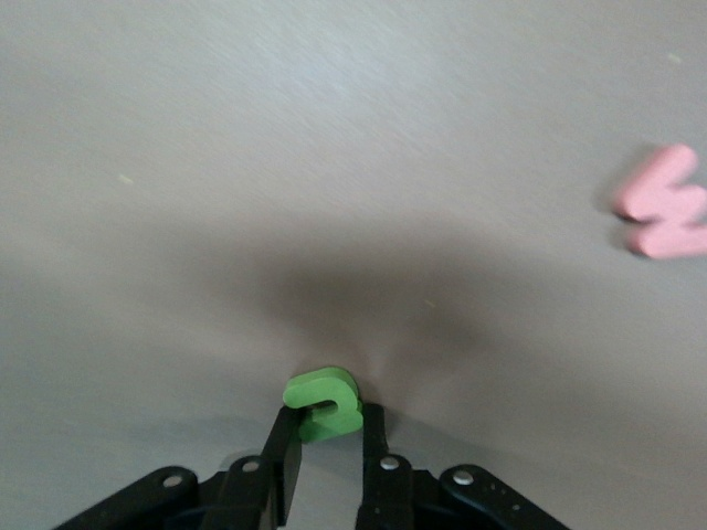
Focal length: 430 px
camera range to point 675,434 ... 15.9 cm.
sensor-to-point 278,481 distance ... 12.5 cm.
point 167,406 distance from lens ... 15.6 cm.
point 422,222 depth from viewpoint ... 14.0 cm.
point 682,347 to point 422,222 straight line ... 10.4 cm.
